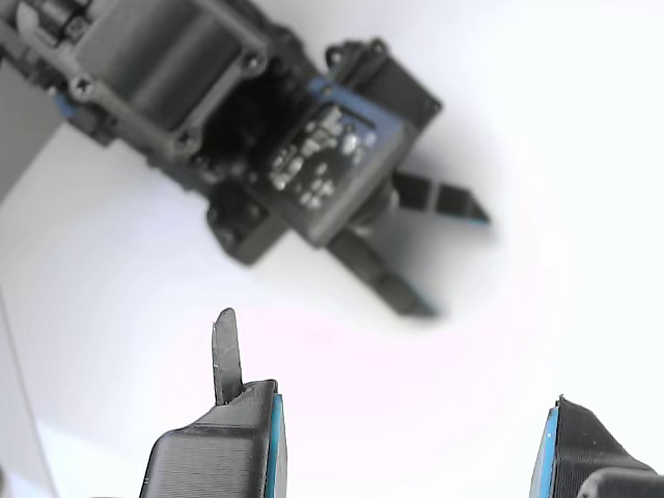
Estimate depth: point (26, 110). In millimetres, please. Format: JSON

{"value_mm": 728}

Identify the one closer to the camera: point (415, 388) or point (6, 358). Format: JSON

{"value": "point (415, 388)"}

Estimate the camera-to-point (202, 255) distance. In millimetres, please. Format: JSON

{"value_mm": 551}

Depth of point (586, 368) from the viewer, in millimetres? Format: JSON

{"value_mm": 364}

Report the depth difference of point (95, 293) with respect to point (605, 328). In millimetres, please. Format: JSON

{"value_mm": 244}

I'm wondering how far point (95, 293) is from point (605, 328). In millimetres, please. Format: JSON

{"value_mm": 440}

